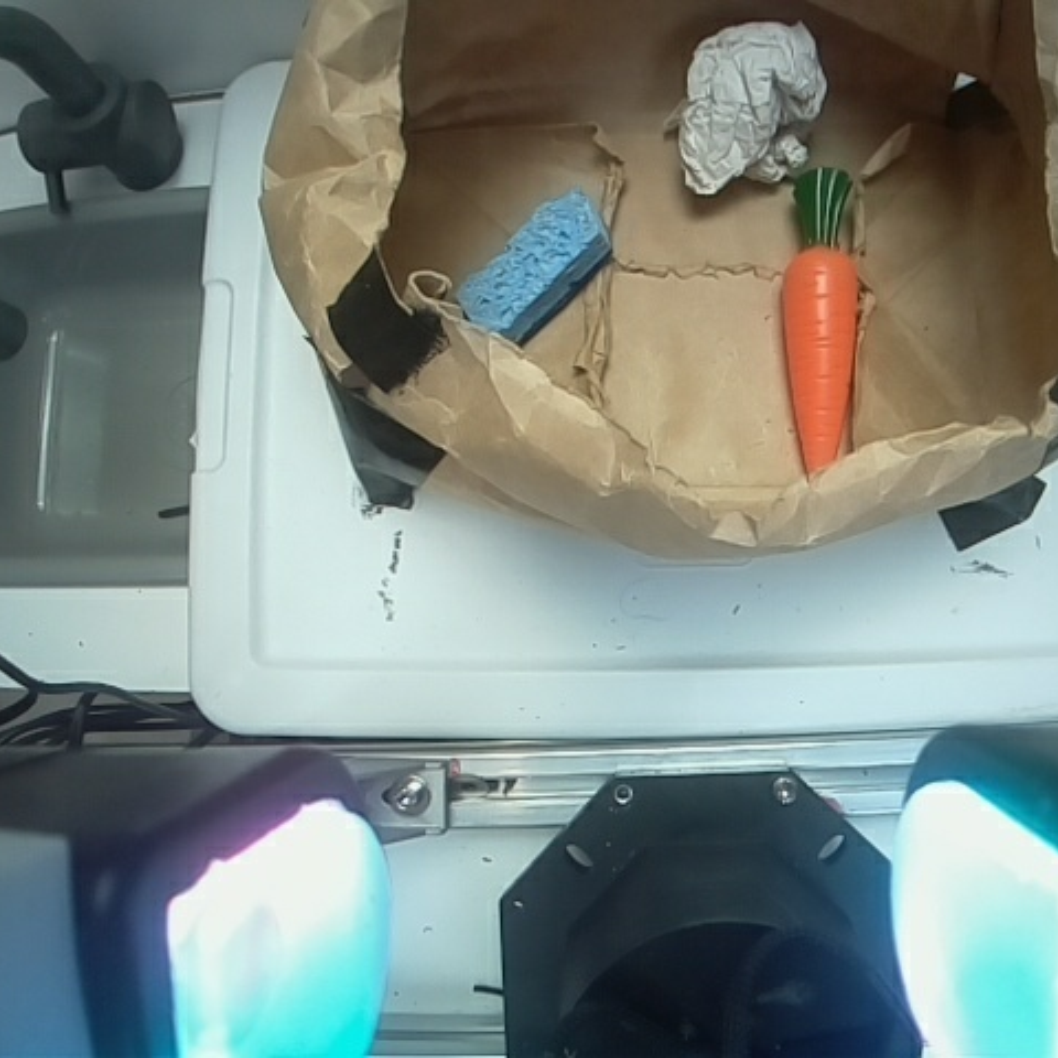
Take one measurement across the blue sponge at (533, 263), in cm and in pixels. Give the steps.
Actual size: about 3.1 cm
Edge pixels: (511, 241), (569, 299)
Apparent size = sqrt((569 - 511)^2 + (299 - 241)^2) = 82 px
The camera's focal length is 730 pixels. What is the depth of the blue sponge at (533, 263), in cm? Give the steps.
Distance from the camera = focal length * actual size / apparent size = 730 * 3.1 / 82 = 27.6 cm
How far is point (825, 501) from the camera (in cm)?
17.0
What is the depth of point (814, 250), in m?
0.282
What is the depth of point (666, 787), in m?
0.277
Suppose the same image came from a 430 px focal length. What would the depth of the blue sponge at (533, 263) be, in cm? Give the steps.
Distance from the camera = focal length * actual size / apparent size = 430 * 3.1 / 82 = 16.3 cm
